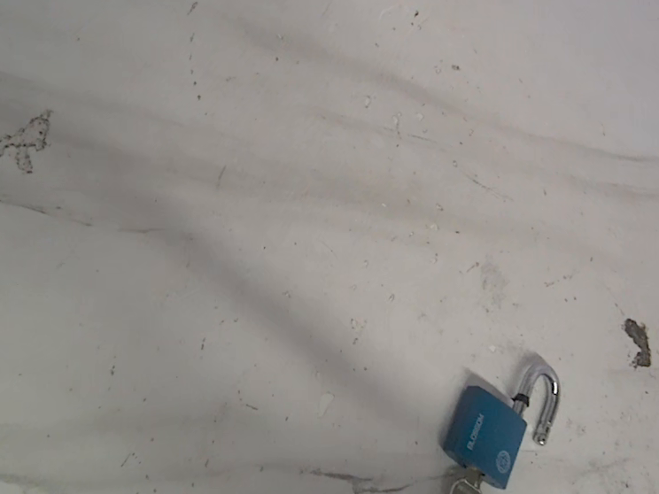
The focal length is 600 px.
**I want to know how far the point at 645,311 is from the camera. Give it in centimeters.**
About 40.7 cm.

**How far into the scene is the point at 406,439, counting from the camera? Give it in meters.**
About 0.296 m from the camera.

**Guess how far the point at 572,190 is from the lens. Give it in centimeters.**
It's 38.7 cm away.

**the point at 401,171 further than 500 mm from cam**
No

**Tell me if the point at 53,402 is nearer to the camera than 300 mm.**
Yes

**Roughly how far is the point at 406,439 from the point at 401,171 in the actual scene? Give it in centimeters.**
12.6 cm

